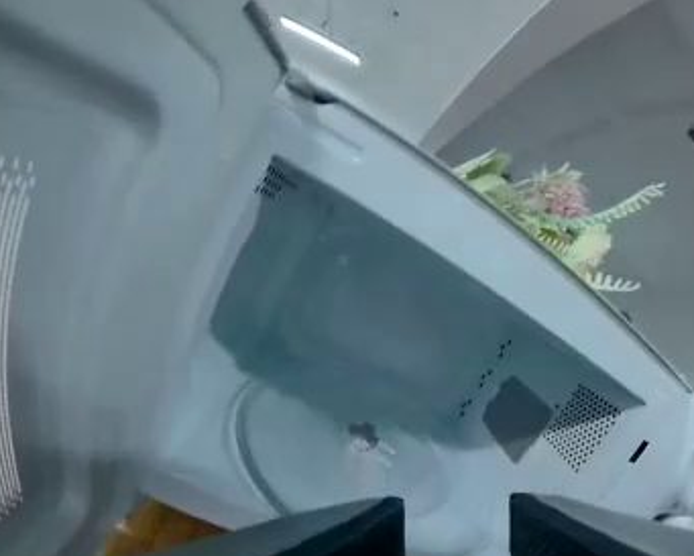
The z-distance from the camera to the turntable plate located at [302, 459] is 21.9 centimetres.
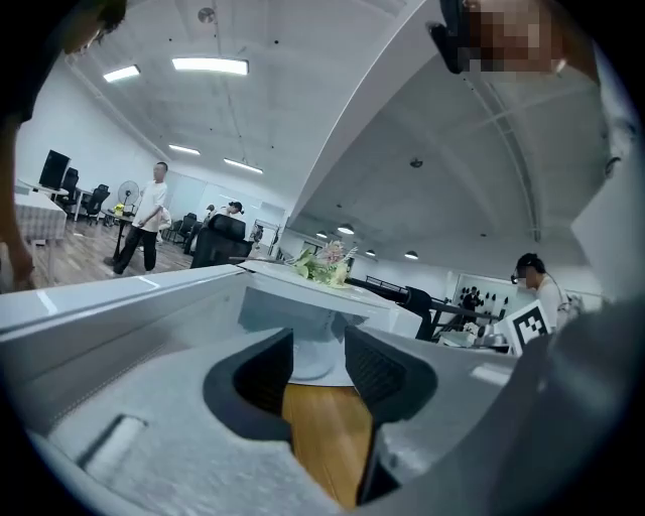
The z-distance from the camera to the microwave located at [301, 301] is 28.4 centimetres.
